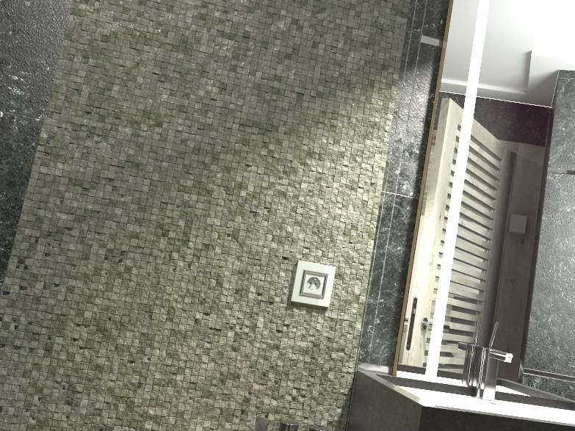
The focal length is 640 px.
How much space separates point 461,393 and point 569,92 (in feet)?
3.67

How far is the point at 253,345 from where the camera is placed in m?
1.99

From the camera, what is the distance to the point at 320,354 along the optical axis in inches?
79.2

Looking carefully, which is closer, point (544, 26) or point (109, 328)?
point (109, 328)

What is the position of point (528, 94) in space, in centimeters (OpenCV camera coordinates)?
(84, -42, 216)

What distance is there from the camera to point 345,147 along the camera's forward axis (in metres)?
2.09

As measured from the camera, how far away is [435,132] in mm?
2093

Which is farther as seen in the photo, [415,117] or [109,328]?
[415,117]

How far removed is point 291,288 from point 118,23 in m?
0.97

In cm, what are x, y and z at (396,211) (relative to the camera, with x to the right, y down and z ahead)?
(36, -1, 209)

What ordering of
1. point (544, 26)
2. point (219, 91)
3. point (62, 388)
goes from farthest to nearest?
1. point (544, 26)
2. point (219, 91)
3. point (62, 388)

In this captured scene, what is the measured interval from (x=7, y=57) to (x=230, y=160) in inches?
27.6

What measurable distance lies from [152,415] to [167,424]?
52mm

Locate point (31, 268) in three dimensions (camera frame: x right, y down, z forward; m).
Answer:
(-0.72, 0.15, 1.93)

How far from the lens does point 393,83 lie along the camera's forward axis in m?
2.14

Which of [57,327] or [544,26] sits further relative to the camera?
[544,26]

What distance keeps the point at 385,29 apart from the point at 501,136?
1.77ft

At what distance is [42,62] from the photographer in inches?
78.6

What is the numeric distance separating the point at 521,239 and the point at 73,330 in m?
1.43

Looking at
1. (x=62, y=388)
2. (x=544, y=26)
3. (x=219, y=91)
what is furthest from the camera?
(x=544, y=26)

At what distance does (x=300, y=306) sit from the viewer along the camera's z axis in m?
2.02

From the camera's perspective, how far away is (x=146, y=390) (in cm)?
194

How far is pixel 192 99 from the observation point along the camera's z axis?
2040 millimetres
